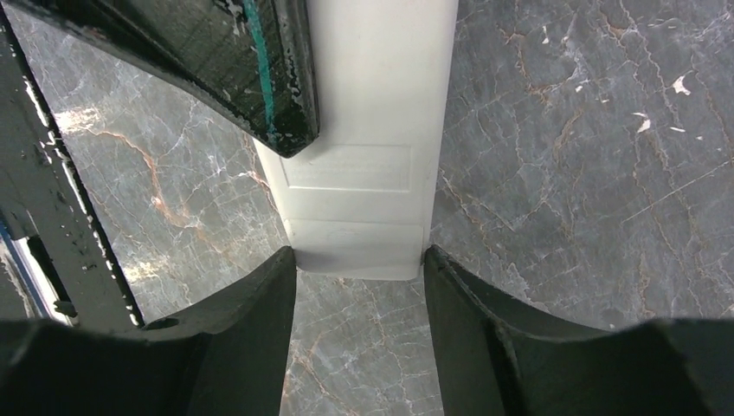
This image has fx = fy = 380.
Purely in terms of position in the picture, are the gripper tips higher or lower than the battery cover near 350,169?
lower
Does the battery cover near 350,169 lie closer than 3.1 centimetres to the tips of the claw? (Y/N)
N
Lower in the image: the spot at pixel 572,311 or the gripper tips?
the spot at pixel 572,311
